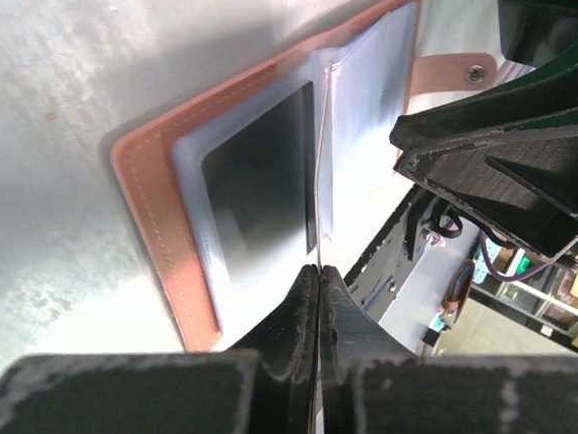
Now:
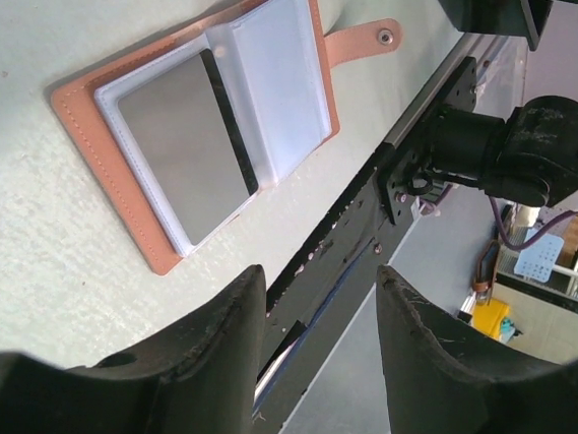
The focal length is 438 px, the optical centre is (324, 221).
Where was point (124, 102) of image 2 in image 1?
[209, 156]
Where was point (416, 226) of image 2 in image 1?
[423, 259]
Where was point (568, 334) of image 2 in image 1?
[491, 333]
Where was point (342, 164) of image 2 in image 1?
[385, 202]
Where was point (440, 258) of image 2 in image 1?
[428, 283]
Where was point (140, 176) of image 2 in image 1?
[206, 251]
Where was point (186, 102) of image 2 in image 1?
[274, 149]
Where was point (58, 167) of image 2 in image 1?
[102, 247]
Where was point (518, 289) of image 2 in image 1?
hidden
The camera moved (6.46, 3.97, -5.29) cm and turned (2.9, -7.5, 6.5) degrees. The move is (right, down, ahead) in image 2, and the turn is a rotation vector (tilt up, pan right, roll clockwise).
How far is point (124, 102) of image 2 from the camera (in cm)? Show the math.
Same point in image 1: (209, 156)
Lens distortion: small
Without the rotation = (209, 156) rotated by (-2.9, 7.5, -6.5) degrees = (264, 190)
Parallax in x = 264 - 124 = 140 px
Pixels from centre = 264 - 324 = -60 px
Depth = (focal length · move right - pixels from centre · move ahead) / parallax = (438 · 6.46 - (-60) · (-5.29)) / 140 = (2829.48 - 317.4) / 140 = 2512.08 / 140 = 17.9 cm
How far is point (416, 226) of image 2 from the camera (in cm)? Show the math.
Same point in image 1: (423, 259)
Lens distortion: small
Without the rotation = (423, 259) rotated by (-2.9, 7.5, -6.5) degrees = (491, 268)
Parallax in x = 491 - 416 = 75 px
Pixels from centre = 491 - 324 = 167 px
Depth = (focal length · move right - pixels from centre · move ahead) / parallax = (438 · 6.46 - 167 · (-5.29)) / 75 = (2829.48 - (-883.43)) / 75 = 3712.91 / 75 = 49.5 cm
